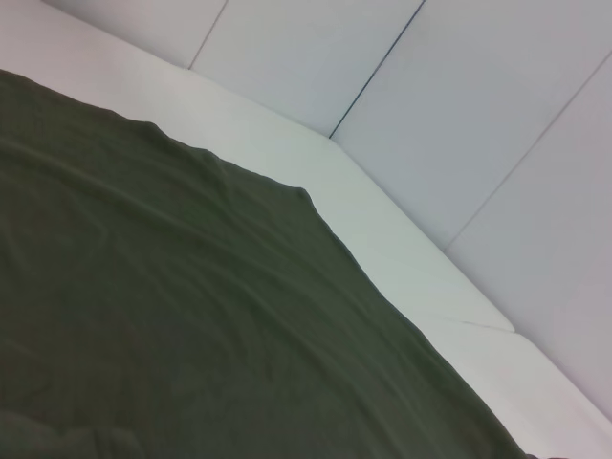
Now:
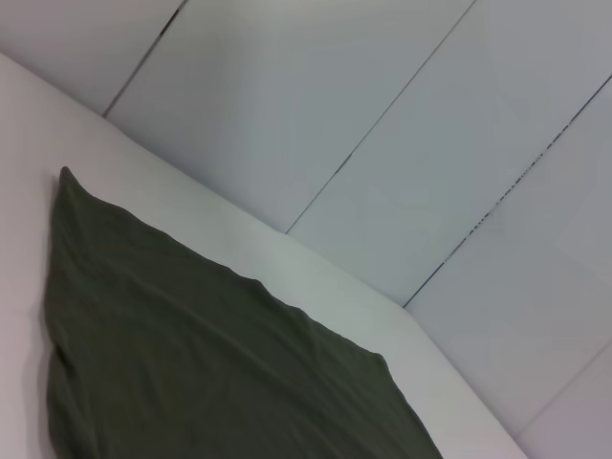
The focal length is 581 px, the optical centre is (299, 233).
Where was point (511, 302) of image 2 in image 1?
[436, 117]
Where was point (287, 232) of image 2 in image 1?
[190, 67]
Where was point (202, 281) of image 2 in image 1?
[77, 129]
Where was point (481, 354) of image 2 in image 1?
[409, 174]
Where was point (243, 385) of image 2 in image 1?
[136, 240]
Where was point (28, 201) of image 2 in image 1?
out of view
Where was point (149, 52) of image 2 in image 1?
out of view
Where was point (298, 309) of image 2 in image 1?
[205, 150]
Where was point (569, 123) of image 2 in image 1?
out of view
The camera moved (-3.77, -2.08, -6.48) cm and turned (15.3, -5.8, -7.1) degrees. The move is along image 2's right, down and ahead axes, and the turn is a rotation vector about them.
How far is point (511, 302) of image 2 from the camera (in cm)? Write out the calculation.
Same point in image 1: (436, 117)
Lens distortion: small
Without the rotation = (436, 117) rotated by (-15.3, 5.8, 7.1) degrees = (502, 294)
Parallax in x = 502 − 511 = -9 px, too small to triangulate
Estimated depth ≈ 113.5 cm
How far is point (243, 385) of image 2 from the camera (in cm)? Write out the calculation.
Same point in image 1: (136, 240)
Lens distortion: small
Without the rotation = (136, 240) rotated by (-15.3, 5.8, 7.1) degrees = (184, 380)
Parallax in x = 184 − 243 = -59 px
Pixels from centre = 184 − 299 = -115 px
Depth = (focal length × move right − pixels from centre × move ahead) / parallax = (581 × (-3.77) − (-115) × (-6.48)) / (-59) = (-2190.37 − 745.2) / (-59) = -2935.57 / (-59) = 49.8 cm
